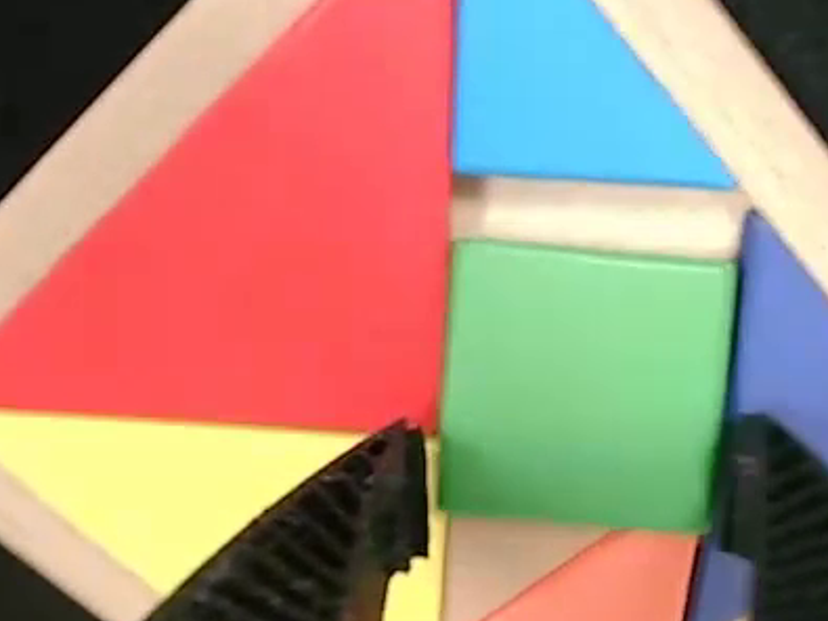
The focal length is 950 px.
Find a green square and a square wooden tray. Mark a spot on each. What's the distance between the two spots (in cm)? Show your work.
Green square: at (583, 387), depth ≈ 12.9 cm
Square wooden tray: at (36, 288), depth ≈ 12.6 cm
Difference in the image plane ≈ 7.3 cm
Depth difference = 12.9 - 12.6 = 0.3 cm
Total distance = sqrt(difference in the image plane^2 + depth difference^2) = sqrt(7.3^2 + 0.3^2) = 7.3 cm
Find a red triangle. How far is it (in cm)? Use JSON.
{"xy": [248, 238], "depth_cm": 12.3}
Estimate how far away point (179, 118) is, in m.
0.12
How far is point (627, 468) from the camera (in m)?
0.13
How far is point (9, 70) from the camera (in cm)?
11.8
